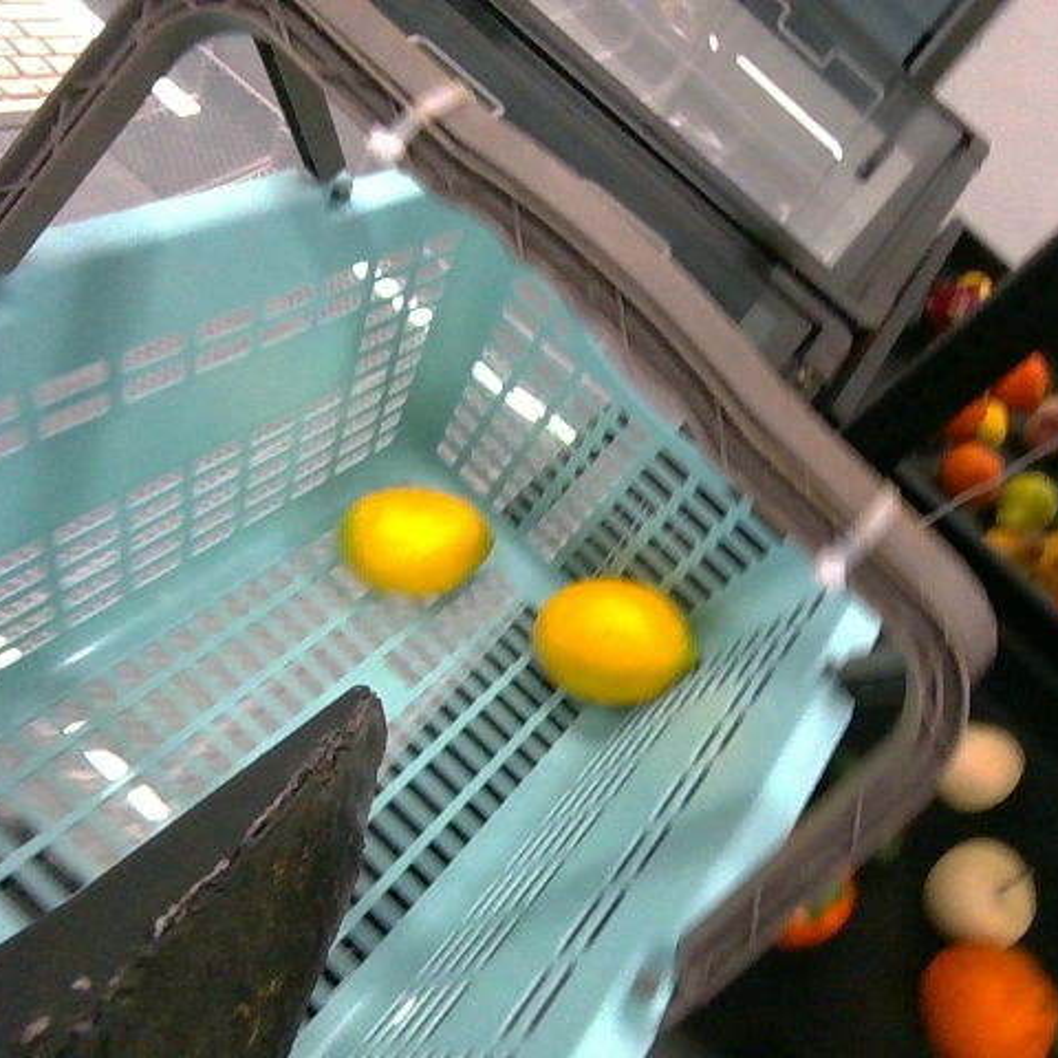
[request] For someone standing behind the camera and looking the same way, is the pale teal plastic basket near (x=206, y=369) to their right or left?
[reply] left
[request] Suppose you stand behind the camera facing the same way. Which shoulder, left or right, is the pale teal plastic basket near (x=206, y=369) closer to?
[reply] left
